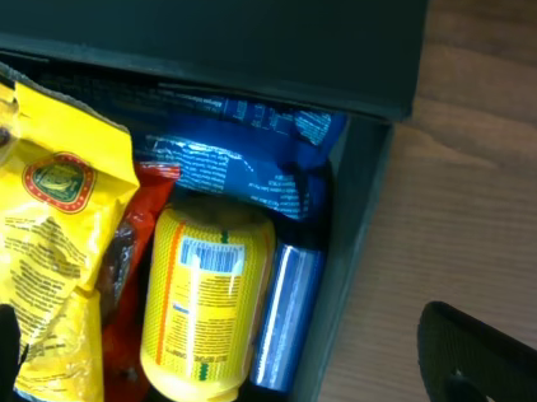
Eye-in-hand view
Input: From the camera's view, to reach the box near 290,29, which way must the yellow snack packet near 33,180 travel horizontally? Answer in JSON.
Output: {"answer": "right"}
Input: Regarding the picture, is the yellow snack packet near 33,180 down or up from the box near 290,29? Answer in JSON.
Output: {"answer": "down"}
